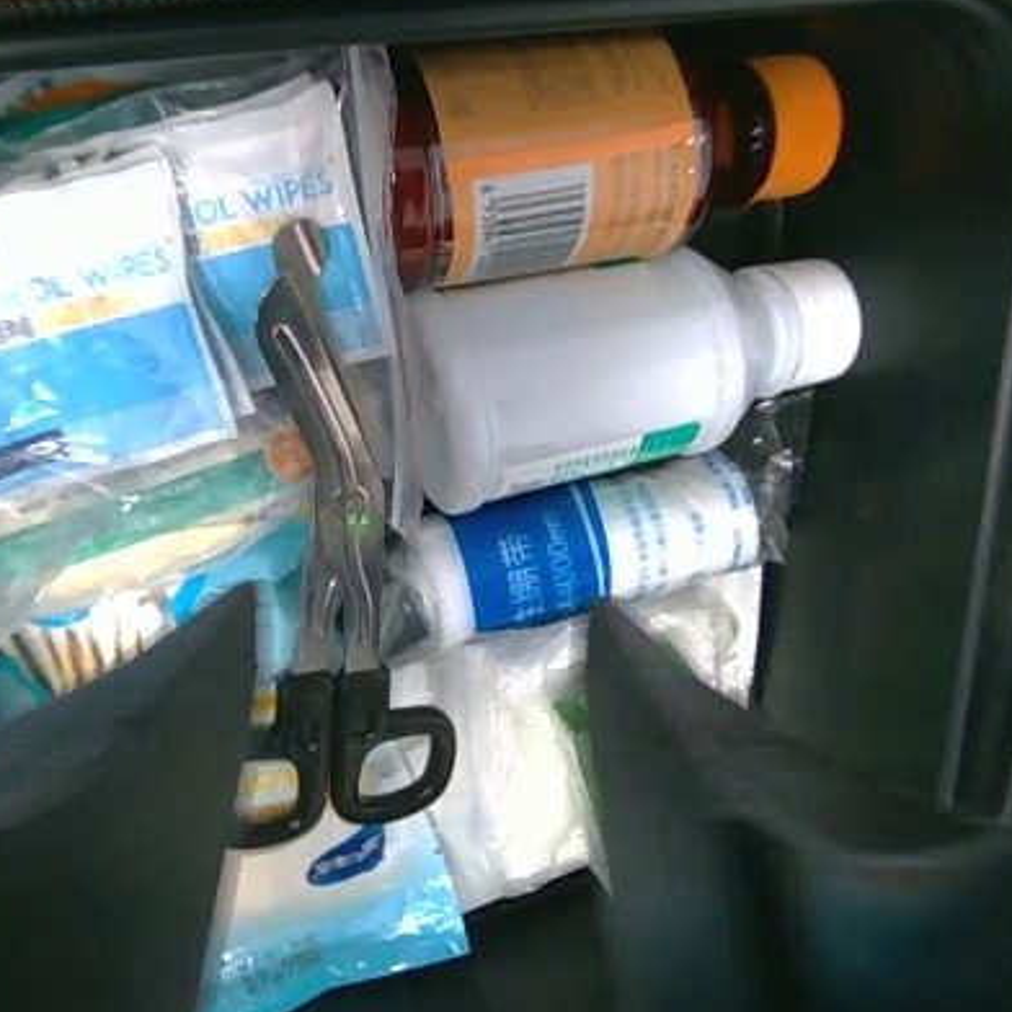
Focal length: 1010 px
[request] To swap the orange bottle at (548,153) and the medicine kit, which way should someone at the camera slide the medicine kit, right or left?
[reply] Right
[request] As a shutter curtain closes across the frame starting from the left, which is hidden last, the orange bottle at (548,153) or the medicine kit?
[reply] The orange bottle
